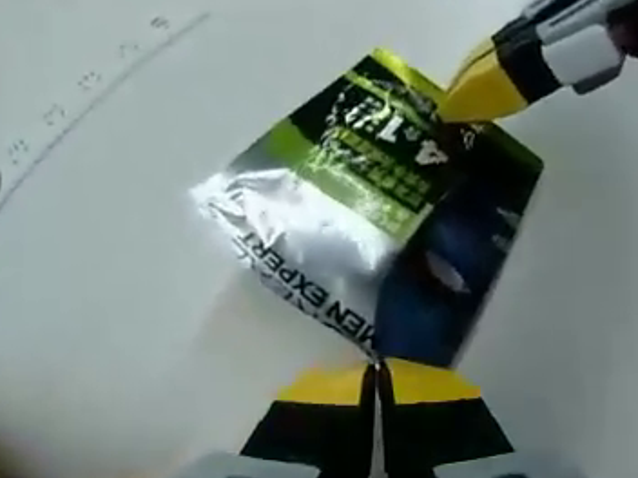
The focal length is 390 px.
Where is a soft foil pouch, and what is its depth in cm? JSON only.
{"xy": [376, 212], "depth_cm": 15.6}
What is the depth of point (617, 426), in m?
0.139
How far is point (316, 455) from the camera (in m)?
0.063
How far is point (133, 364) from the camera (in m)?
0.145
